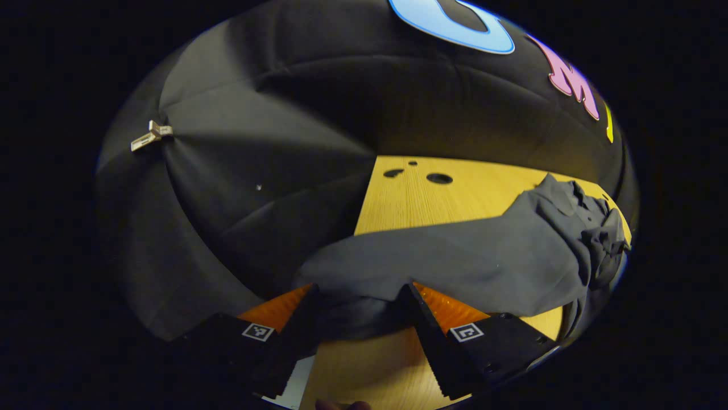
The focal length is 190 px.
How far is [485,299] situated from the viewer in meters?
0.119

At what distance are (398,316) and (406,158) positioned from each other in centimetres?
41.9

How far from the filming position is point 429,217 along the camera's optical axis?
247mm

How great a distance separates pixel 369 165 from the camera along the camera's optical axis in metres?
0.473

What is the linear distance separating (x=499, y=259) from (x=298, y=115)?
45.7 centimetres

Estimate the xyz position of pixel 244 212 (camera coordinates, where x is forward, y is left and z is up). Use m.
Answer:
(0.343, 0.266, -0.013)

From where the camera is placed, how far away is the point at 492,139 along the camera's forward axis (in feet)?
1.165

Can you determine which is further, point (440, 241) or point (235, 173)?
point (235, 173)

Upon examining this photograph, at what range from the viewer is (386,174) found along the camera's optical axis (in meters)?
0.375

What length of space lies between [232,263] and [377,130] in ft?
1.630

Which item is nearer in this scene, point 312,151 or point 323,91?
point 323,91

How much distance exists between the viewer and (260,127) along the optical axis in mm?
309

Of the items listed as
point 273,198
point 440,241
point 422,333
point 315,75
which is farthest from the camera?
point 273,198

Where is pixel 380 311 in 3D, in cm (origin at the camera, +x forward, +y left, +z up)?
(12.9, -1.4, -9.8)

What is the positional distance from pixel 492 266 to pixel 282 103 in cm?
48.1

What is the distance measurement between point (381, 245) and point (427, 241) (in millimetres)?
53

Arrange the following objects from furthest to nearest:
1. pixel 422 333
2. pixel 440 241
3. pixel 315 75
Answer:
pixel 315 75, pixel 440 241, pixel 422 333

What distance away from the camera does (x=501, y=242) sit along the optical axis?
17.4 centimetres

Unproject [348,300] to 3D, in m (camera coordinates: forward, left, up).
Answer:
(0.138, 0.013, -0.092)

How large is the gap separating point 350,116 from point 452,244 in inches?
14.23

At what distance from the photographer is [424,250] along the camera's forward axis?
18.2 cm

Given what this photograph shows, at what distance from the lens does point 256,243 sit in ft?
1.201
